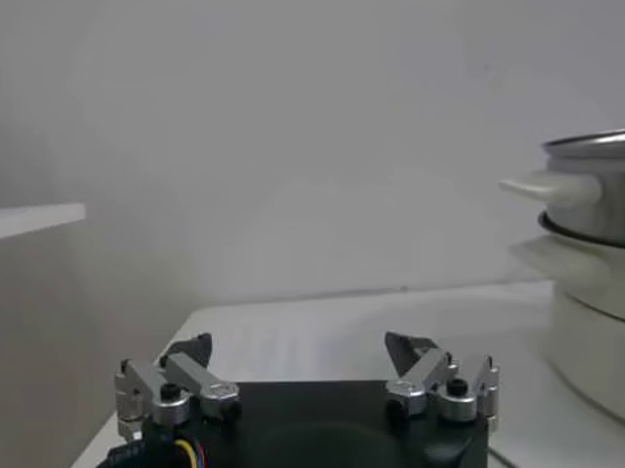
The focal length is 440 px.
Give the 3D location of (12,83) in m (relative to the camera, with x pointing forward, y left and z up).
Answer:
(0.656, 0.482, 0.242)

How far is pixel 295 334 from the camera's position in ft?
1.931

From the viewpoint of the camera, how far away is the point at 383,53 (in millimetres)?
633

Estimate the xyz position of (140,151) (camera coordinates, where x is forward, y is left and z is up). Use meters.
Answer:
(0.675, 0.277, 0.131)

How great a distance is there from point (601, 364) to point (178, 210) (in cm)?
57.7

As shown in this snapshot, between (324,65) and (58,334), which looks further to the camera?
(58,334)

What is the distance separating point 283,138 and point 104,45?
30.9cm

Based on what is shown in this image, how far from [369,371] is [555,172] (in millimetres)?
260

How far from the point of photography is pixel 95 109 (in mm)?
662

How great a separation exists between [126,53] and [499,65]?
54.4cm

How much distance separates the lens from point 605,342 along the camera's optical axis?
0.348m

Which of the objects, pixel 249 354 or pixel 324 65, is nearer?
pixel 249 354

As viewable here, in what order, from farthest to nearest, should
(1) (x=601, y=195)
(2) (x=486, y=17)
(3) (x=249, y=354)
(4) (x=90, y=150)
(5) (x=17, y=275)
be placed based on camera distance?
1. (5) (x=17, y=275)
2. (4) (x=90, y=150)
3. (2) (x=486, y=17)
4. (3) (x=249, y=354)
5. (1) (x=601, y=195)

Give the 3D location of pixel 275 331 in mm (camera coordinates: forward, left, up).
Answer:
(605, 53, -137)

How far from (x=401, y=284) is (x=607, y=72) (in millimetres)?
405

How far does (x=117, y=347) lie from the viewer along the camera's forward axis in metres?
0.757

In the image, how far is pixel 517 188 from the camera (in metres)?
0.366

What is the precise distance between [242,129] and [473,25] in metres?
0.353

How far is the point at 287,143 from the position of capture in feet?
2.186

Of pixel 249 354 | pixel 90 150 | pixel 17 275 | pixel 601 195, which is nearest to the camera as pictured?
pixel 601 195

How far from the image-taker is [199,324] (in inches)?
26.01

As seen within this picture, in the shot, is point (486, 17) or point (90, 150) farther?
point (90, 150)

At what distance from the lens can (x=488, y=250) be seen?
0.692 m
